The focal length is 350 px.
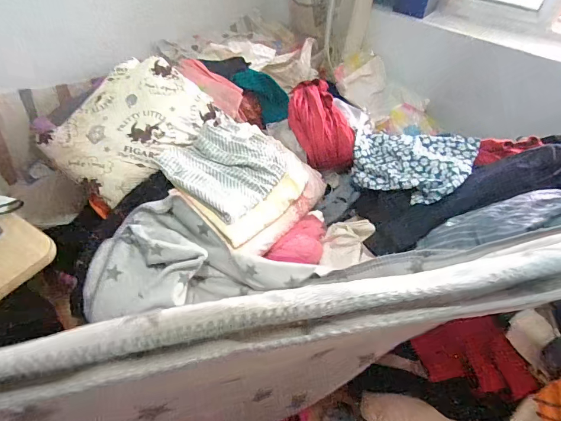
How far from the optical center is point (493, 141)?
3.586 feet

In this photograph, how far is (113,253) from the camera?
876mm

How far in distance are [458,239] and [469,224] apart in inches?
2.40

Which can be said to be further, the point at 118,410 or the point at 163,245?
the point at 163,245

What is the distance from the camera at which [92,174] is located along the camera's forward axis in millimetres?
967

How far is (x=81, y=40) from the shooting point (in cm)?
135.7

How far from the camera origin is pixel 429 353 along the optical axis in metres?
0.735

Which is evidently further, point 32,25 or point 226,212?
point 32,25

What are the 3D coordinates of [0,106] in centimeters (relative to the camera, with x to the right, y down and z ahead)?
(-96.0, -35.6, 118.4)

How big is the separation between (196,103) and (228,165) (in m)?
0.221

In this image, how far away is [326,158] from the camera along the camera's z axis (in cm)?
116.0

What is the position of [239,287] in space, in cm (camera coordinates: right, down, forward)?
(-10.8, 20.3, 91.0)

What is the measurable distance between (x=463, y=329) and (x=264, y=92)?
3.260 feet

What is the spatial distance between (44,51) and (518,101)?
2.119 m

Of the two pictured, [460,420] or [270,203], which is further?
[270,203]

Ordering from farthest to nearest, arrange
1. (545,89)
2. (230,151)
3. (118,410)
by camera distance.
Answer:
(545,89)
(230,151)
(118,410)

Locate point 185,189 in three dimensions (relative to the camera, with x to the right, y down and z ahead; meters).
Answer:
(-0.259, -0.057, 0.943)

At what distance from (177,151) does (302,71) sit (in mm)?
871

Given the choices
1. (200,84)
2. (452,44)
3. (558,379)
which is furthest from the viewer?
(452,44)

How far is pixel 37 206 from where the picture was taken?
1.337 metres

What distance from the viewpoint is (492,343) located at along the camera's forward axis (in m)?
0.701

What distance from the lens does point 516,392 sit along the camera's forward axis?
2.150 ft

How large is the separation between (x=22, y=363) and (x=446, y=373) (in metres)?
0.746
